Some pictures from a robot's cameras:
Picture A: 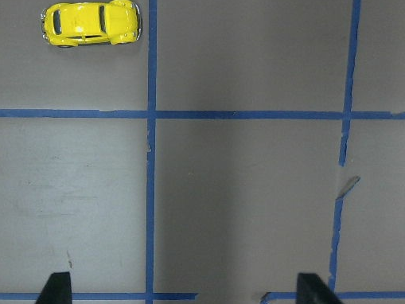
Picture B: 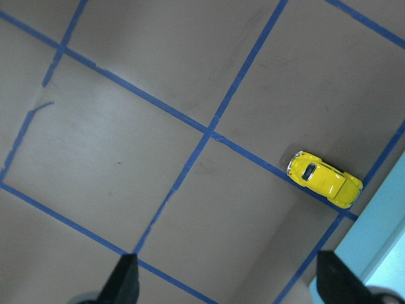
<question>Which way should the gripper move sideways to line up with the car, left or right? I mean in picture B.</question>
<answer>right</answer>
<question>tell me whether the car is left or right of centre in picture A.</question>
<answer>left</answer>
